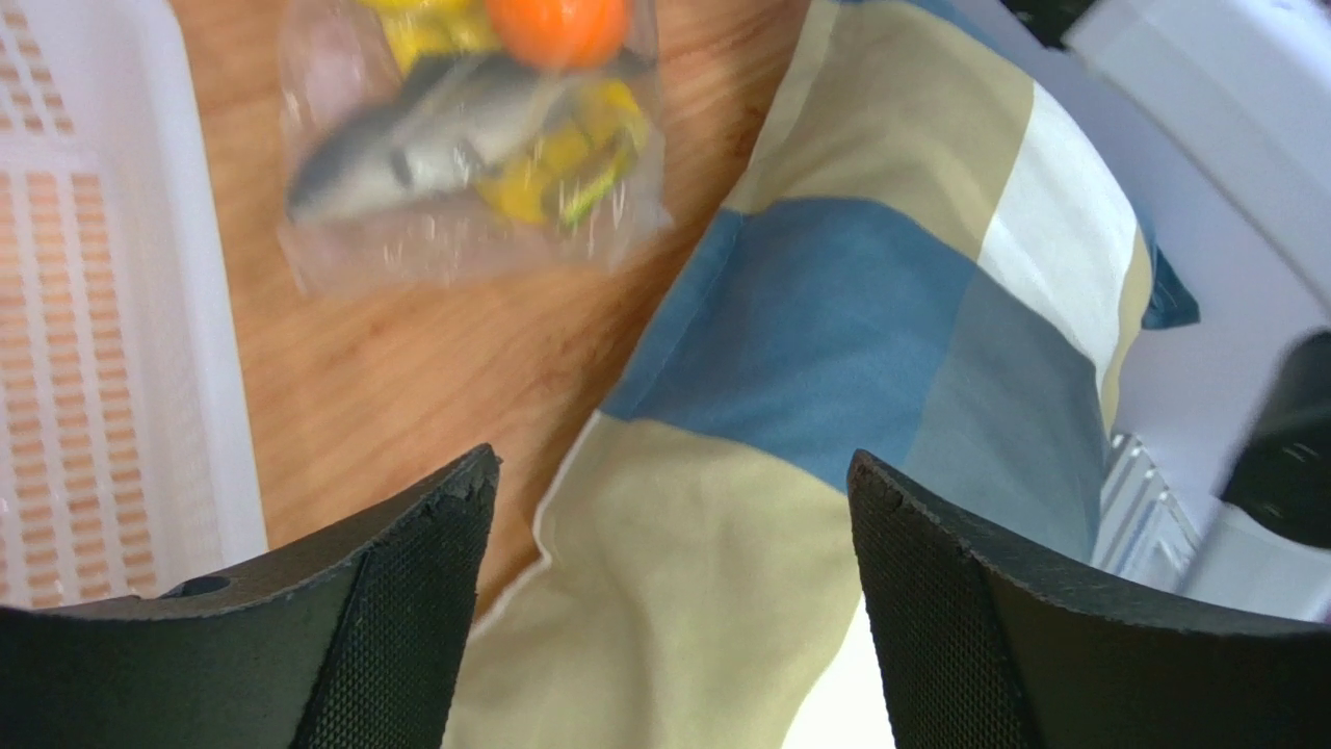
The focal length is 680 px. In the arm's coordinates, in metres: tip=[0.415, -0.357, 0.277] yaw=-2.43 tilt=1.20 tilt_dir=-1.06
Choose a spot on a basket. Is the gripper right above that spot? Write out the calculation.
Basket: at (131, 513)
Where the gripper would land: (461, 526)
Offset right in the image ≈ -0.148 m
Offset up in the image ≈ 0.000 m
Image right, in the arm's axes = (cos(yaw), sin(yaw)) = (cos(-2.43), sin(-2.43)) = (-0.757, -0.653)
Image up, in the arm's axes = (-sin(yaw), cos(yaw)) = (0.653, -0.757)
Move = offset right * image right + offset up * image up = -0.148 * (-0.757, -0.653) + 0.000 * (0.653, -0.757) = (0.112, 0.097) m
Target = tip + move = (0.415, -0.357) + (0.112, 0.097) = (0.527, -0.260) m
Distance to move = sqrt(0.112^2 + 0.097^2) = 0.148 m
Lined up (within 0.02 m)? 0.148 >= 0.02, so no
